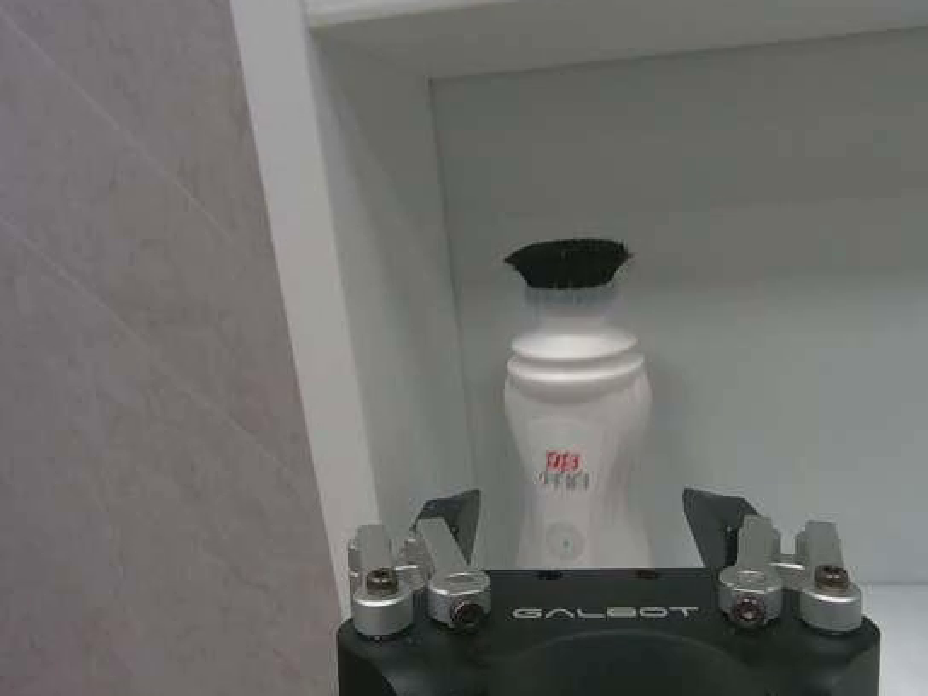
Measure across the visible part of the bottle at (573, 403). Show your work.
Physical span: about 4.2 cm
Edges: (505, 403), (649, 403)
Span in pixels = 649 - 505 = 144 px
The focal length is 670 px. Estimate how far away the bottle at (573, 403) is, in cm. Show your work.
Distance = focal length * physical span / span in pixels = 670 * 4.2 / 144 = 19.5 cm
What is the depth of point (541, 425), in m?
0.192
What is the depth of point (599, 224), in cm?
24.6
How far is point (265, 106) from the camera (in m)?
0.156
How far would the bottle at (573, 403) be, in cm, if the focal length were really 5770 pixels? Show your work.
Distance = focal length * physical span / span in pixels = 5770 * 4.2 / 144 = 168.3 cm
